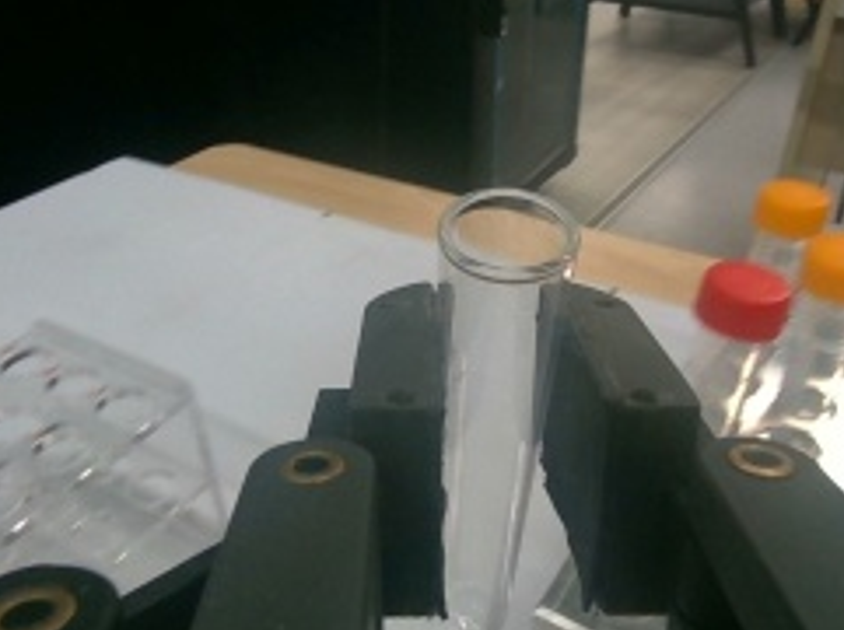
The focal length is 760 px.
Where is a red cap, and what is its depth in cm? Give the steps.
Position in the image: (744, 295)
Edges: (702, 290), (787, 311)
Span in the image = √((787 − 702)² + (311 − 290)²) = 88 px
Real span ≈ 1.9 cm
Distance = focal length × real span / span in the image = 760 × 1.9 / 88 = 16.4 cm
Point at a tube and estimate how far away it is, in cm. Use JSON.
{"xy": [492, 449], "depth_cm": 9.3}
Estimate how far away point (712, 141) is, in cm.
245.7
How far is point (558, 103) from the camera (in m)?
1.934
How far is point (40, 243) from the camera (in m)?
0.479
